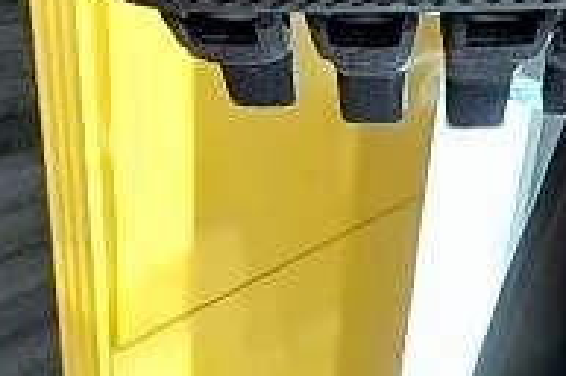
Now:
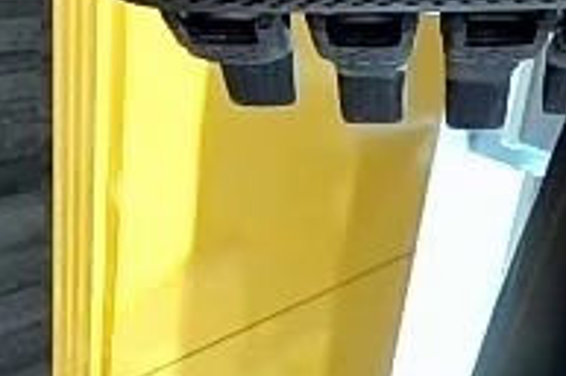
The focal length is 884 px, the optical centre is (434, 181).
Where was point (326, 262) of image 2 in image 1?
[336, 208]
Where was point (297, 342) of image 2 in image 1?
[310, 292]
